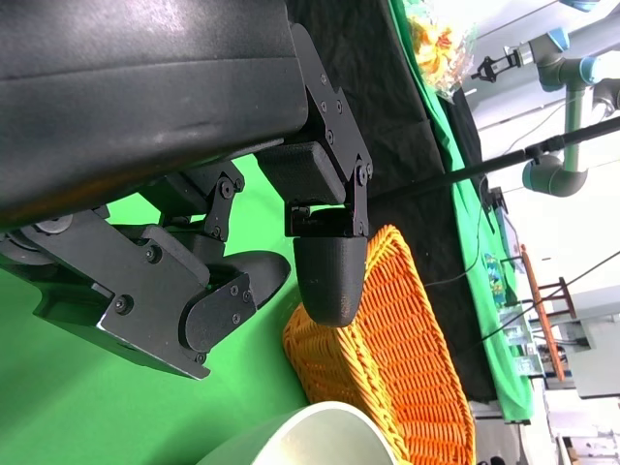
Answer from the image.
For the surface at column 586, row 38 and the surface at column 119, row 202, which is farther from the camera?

The surface at column 586, row 38

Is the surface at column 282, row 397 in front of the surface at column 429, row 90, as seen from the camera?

Yes

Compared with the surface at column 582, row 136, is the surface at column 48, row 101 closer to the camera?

Yes

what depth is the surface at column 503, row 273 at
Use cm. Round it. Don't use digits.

One hundred seven centimetres

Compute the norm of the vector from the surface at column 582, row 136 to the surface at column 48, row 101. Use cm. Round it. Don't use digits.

Eighty-four centimetres

